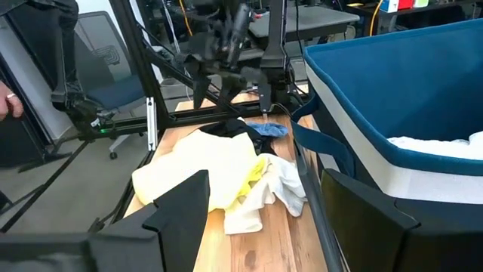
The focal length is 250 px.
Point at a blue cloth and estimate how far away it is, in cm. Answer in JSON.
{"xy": [272, 129], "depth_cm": 61.4}
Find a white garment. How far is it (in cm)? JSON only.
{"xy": [279, 183], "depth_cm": 44.3}
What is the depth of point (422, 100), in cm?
40.4
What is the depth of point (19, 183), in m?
2.48
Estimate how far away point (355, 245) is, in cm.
8.0
